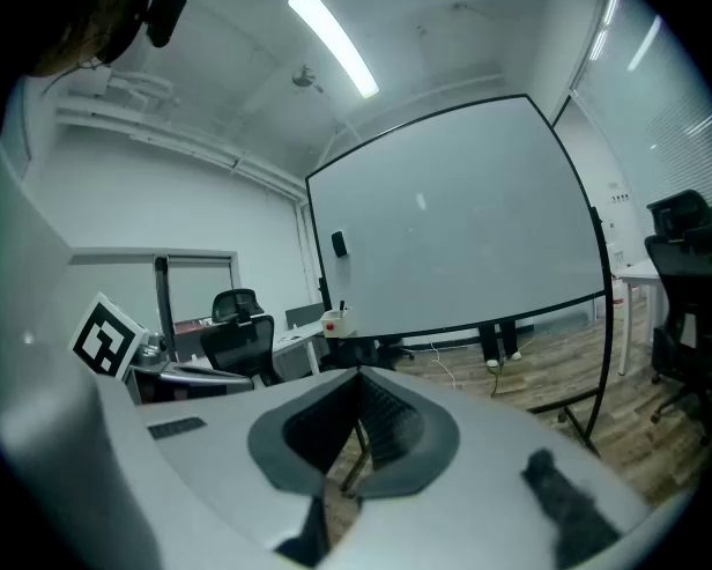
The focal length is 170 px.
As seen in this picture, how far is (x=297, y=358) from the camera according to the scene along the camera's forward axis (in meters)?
2.226

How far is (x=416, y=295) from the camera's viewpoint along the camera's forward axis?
64.7 centimetres

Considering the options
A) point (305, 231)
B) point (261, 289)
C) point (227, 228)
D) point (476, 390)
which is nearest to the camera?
point (476, 390)

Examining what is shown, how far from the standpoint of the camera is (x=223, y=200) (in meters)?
1.747

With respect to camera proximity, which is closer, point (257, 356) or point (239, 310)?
point (239, 310)

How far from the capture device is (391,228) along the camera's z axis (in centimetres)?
67.4

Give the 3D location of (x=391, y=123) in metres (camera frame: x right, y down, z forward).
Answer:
(0.511, -2.397, 2.003)

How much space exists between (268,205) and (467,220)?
2.729m

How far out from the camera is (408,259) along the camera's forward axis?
0.651 metres

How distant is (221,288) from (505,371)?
3164 mm

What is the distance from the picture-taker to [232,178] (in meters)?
1.839

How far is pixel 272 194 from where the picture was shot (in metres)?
2.461

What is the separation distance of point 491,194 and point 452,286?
1.200 ft

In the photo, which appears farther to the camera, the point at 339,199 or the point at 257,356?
the point at 257,356

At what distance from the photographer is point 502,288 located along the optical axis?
498mm

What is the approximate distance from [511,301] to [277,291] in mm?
2494

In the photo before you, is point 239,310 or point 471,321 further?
point 239,310

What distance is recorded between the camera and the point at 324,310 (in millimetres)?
2703

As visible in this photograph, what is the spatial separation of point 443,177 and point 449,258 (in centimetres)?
31.4

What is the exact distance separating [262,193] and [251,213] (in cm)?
43.2

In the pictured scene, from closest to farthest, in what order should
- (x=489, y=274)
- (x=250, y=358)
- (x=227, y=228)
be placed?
(x=489, y=274) → (x=250, y=358) → (x=227, y=228)

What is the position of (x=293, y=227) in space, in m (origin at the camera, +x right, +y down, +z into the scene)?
(-1.076, -0.984, 2.808)

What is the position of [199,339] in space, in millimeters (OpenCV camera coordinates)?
(-895, 311, 783)
